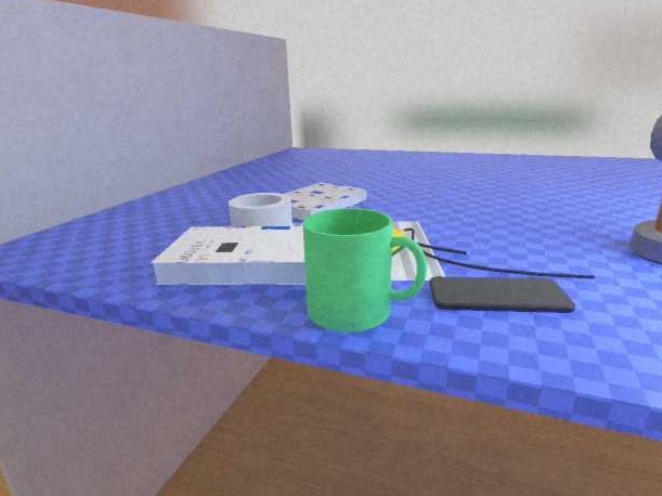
distance from camera to the mug at x=353, y=268? Reply in plain English.

Its depth is about 405 mm.

Would you say the book at x=323, y=198 is behind point x=349, y=396, depth-wise, from the camera's view? Answer yes or no.

no

Where along the depth axis is the phone at x=500, y=295, counting from the camera? Reply in plain English.

It's about 476 mm away.

How far is point x=219, y=414 from me, looking through this camera? Reply in plain English.

The depth is 1376 mm.

depth of point x=168, y=83
Reply in plain English.

Depth: 1019 mm.

Judging from the image, how far is the book at x=323, y=198 from the mug at x=353, y=268? Reply in plain English.

The distance is about 448 mm.

